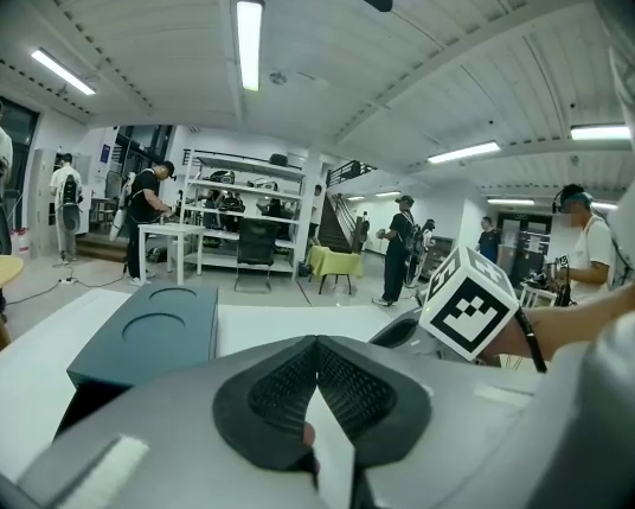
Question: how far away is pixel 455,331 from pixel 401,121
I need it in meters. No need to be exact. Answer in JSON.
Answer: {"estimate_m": 3.33}

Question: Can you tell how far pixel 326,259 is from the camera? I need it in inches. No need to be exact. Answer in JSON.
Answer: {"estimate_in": 100}

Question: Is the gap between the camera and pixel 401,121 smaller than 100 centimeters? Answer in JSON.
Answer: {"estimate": false}

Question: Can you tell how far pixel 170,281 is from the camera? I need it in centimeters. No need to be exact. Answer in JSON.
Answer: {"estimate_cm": 204}

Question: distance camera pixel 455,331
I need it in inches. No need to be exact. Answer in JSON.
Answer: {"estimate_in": 5}

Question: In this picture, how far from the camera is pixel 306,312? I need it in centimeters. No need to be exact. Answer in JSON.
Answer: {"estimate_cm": 45}

